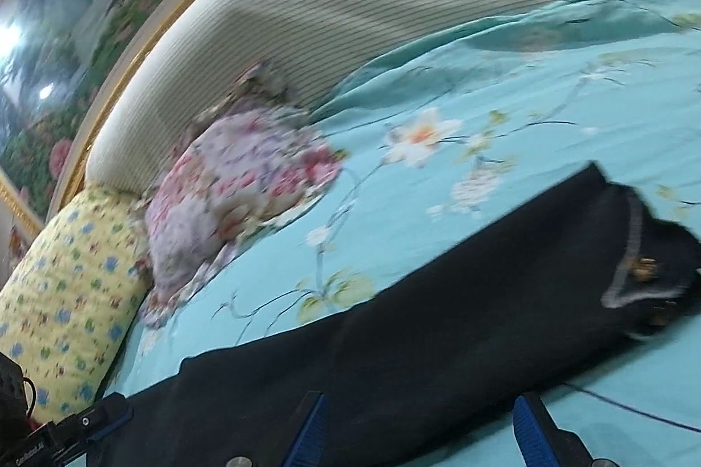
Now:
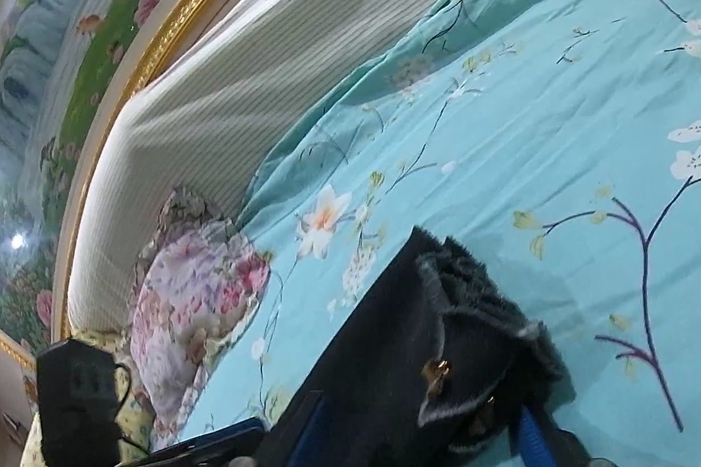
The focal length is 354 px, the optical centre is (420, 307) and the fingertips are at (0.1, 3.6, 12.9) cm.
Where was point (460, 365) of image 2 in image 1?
[663, 263]
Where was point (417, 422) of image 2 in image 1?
[603, 306]
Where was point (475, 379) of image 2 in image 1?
[673, 276]
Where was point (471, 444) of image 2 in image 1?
[649, 332]
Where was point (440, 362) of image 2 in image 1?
[641, 259]
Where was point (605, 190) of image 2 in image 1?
out of view
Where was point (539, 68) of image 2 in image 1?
[677, 89]
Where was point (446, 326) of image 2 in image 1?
[642, 236]
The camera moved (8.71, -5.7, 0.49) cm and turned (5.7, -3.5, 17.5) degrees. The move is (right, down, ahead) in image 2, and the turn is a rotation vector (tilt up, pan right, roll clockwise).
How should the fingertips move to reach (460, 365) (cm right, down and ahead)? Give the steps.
Same point in image 1: (663, 263)
Lens distortion: too large to triangulate
Depth ≈ 11.4 cm
Right of the camera = (x − centre x) × depth / focal length = (460 − 420) × 11.4 / 354 = 1.3 cm
Down from the camera = (y − centre y) × depth / focal length = (365 − 307) × 11.4 / 354 = 1.9 cm
Offset = (right, down, depth) − fingertips = (1.3, 1.9, 11.4) − (0.1, 3.6, 12.9) = (1.2, -1.7, -1.5) cm
Is that point where the fingertips would close? no
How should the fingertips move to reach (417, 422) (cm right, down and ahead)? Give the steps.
Same point in image 1: (603, 306)
Lens distortion: too large to triangulate
Depth ≈ 12.2 cm
Right of the camera = (x − centre x) × depth / focal length = (417 − 420) × 12.2 / 354 = -0.1 cm
Down from the camera = (y − centre y) × depth / focal length = (422 − 307) × 12.2 / 354 = 4.0 cm
Offset = (right, down, depth) − fingertips = (-0.1, 4.0, 12.2) − (0.1, 3.6, 12.9) = (-0.2, 0.4, -0.7) cm
Is that point where the fingertips would close? yes
